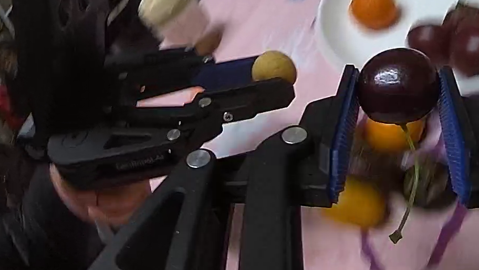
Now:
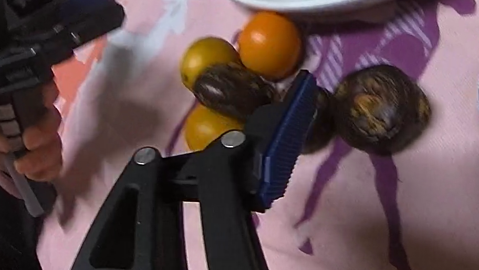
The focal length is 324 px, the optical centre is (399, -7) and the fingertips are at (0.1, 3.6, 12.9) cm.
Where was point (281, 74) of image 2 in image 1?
[407, 149]
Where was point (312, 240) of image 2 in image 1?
out of view
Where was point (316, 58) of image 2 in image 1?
[438, 132]
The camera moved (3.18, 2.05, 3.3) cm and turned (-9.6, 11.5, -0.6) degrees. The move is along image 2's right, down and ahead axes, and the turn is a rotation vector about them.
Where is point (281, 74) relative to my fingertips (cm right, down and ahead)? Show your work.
Match in image 1: (407, 149)
Lens distortion: too large to triangulate
Depth ≈ 17.2 cm
Right of the camera ≈ -6.7 cm
Down from the camera ≈ 4.6 cm
From the fingertips = (right, down, depth) - fingertips = (-6.7, 4.6, 17.2) - (0.1, 3.6, 12.9) = (-6.8, 1.0, 4.3) cm
If I closed now, would that point be between the fingertips? no
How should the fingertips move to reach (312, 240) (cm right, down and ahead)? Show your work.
Match in image 1: out of view, so can't triangulate
Depth ≈ 11.4 cm
Right of the camera ≈ -4.0 cm
Down from the camera ≈ 11.4 cm
From the fingertips = (right, down, depth) - fingertips = (-4.0, 11.4, 11.4) - (0.1, 3.6, 12.9) = (-4.1, 7.8, -1.5) cm
If I closed now, would that point be between the fingertips? no
